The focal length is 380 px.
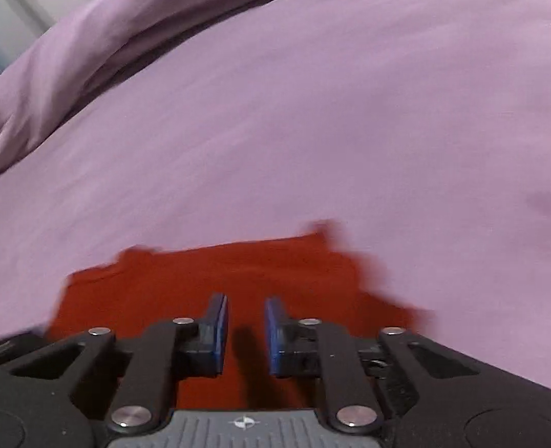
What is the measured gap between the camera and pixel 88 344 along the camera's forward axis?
7.8 cm

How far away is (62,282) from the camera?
0.362 meters

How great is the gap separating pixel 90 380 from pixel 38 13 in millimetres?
2380

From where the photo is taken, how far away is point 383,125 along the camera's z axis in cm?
27.5

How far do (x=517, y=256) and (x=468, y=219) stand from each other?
3.8 centimetres

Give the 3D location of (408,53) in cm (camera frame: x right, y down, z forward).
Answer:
(12.4, -15.4, 31.0)

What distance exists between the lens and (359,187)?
254 mm

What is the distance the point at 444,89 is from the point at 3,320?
54.0cm

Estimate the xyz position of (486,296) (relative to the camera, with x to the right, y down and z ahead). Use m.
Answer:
(0.110, 0.038, 0.174)

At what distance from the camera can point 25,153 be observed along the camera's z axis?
0.756 metres

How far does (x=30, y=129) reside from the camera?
0.725 meters

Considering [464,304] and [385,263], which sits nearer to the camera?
[464,304]

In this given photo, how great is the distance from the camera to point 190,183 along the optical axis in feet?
1.144

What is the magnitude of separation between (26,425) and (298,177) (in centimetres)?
25.8

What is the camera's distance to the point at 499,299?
0.169 metres

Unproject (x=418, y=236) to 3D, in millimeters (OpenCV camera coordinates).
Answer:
(84, 8, 213)

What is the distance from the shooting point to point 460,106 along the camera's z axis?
249 mm

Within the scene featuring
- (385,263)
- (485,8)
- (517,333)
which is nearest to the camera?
(517,333)

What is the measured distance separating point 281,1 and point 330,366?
58.4 centimetres

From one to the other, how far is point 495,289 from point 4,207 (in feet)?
2.588

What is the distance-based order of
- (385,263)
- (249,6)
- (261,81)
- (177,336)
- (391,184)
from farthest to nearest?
(249,6)
(261,81)
(391,184)
(385,263)
(177,336)

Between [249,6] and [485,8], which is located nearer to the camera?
[485,8]

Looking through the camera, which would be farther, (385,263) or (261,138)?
(261,138)
